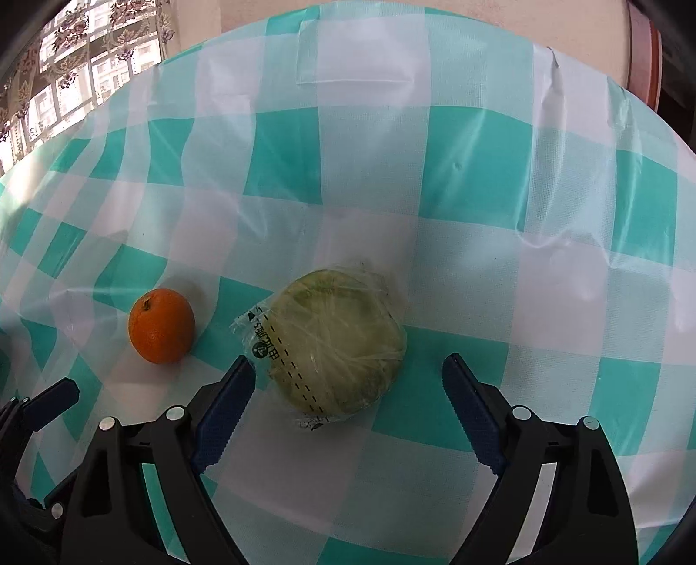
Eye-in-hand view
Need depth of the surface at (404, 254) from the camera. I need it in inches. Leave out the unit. 5.2
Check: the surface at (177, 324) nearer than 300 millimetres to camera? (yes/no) Yes.
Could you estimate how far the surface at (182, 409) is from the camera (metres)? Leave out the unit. 0.069
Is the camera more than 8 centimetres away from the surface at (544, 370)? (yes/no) Yes.
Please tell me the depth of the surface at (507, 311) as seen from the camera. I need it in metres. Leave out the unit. 0.115
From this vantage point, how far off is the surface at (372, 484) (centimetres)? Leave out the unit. 9.6
